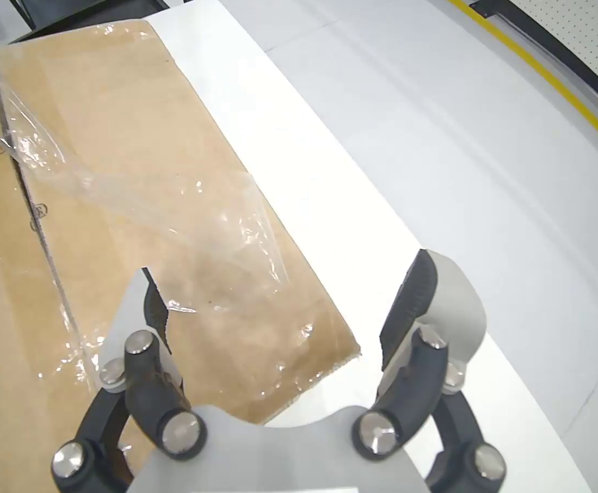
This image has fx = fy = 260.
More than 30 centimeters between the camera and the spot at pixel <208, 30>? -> Yes
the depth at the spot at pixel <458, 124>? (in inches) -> 48.2 inches
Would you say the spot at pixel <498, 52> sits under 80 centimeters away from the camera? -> No
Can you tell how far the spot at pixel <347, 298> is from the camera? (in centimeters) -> 32.0 centimeters
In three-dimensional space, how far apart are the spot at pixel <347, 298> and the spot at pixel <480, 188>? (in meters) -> 1.135 meters
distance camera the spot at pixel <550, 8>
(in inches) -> 50.2 inches
